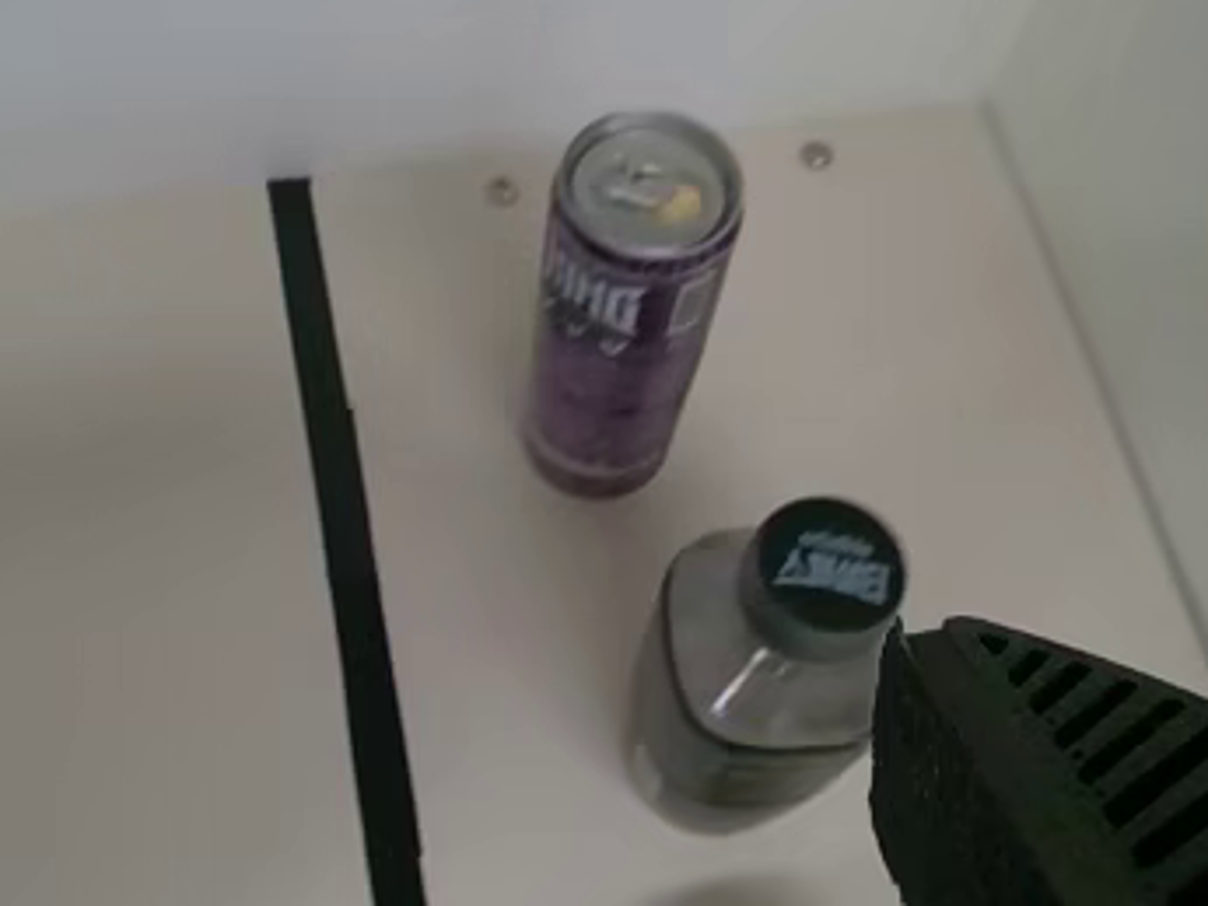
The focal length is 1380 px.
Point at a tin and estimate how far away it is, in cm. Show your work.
Location: (649, 194)
Endpoints: (541, 293), (711, 315)
Size in pixels = √((711 − 541)² + (315 − 293)²) = 171 px
True size ≈ 5.3 cm
Depth = focal length × true size ÷ size in pixels = 1380 × 5.3 ÷ 171 = 42.8 cm
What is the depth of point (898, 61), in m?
0.586
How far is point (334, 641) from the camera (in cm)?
50.1
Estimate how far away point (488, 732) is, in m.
0.491
